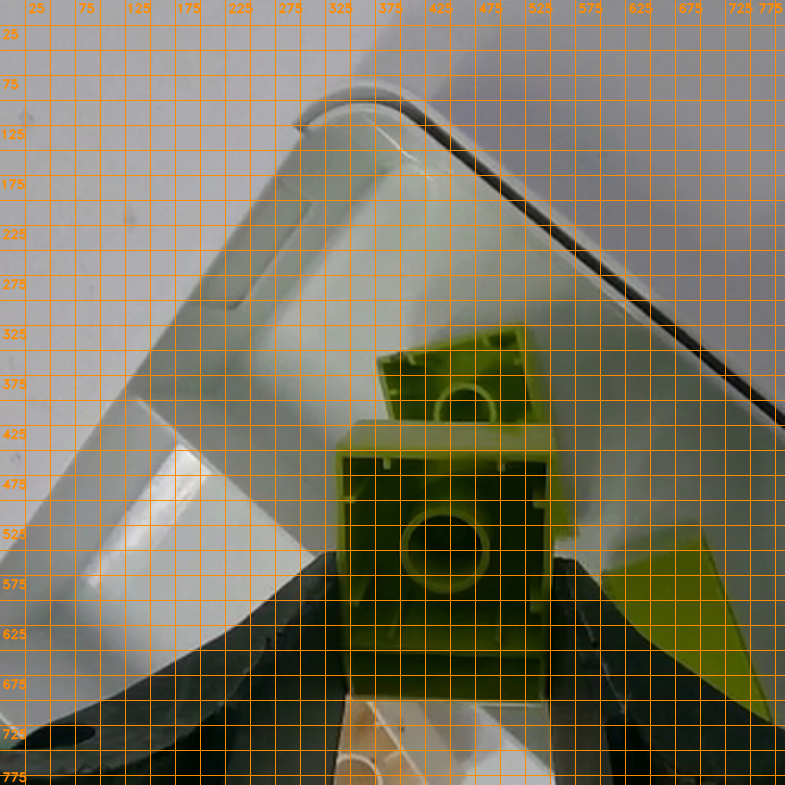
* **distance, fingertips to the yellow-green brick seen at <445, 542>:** 1.0 cm
